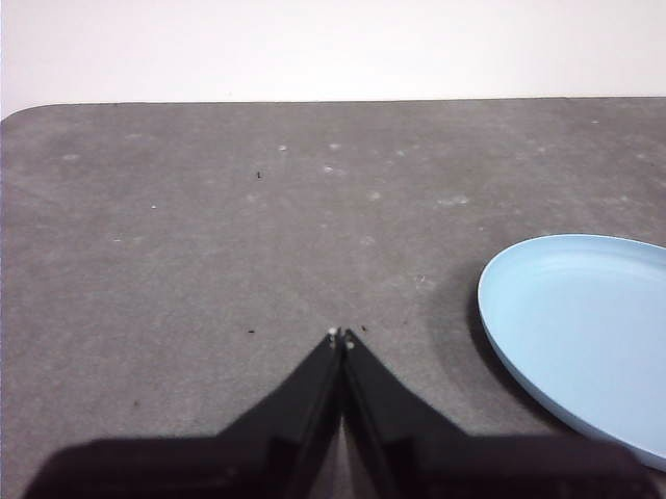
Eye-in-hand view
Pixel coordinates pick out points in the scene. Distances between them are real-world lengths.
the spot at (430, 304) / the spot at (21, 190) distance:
0.413 m.
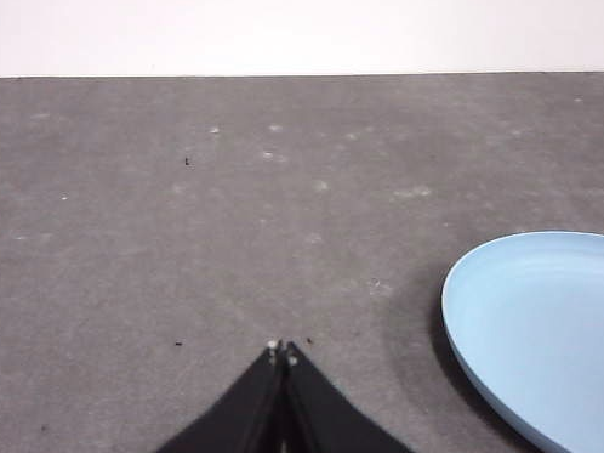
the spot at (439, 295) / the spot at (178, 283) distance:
0.167 m.
